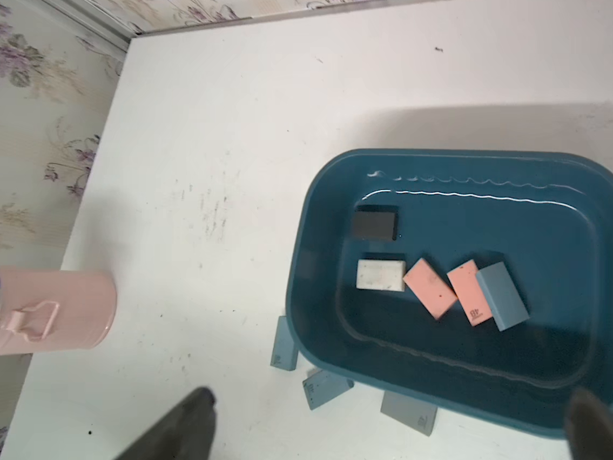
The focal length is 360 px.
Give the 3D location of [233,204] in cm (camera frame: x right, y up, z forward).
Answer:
(-8.2, 3.0, 46.0)

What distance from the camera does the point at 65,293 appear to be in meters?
0.496

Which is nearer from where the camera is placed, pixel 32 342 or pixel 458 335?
pixel 458 335

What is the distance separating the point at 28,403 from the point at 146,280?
246 millimetres

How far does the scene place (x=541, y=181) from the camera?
239 millimetres

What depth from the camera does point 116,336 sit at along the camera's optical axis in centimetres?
52.9

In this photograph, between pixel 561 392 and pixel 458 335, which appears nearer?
pixel 561 392

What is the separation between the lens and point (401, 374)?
0.883ft

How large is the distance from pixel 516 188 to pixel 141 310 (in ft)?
1.504

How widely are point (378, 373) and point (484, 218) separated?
14.5 cm

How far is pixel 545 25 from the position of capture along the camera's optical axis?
28.6 centimetres

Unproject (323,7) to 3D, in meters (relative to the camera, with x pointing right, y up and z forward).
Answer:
(0.024, 0.275, 0.469)

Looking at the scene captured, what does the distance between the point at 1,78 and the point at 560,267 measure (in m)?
0.744

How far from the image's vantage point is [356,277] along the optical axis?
34.6 centimetres

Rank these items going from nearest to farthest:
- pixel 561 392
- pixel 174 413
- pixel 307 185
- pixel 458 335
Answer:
1. pixel 174 413
2. pixel 561 392
3. pixel 458 335
4. pixel 307 185

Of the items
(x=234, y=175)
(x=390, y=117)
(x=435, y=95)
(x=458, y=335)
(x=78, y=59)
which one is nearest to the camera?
(x=458, y=335)

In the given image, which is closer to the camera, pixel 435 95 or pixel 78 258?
pixel 435 95

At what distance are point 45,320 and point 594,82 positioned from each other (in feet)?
1.971

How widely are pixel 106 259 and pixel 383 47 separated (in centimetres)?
45.7

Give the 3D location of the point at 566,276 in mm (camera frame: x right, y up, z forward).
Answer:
(198, -34, 246)

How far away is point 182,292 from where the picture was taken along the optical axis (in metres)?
0.479

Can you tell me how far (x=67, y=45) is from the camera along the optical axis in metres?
0.648

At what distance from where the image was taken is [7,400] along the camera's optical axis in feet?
2.209
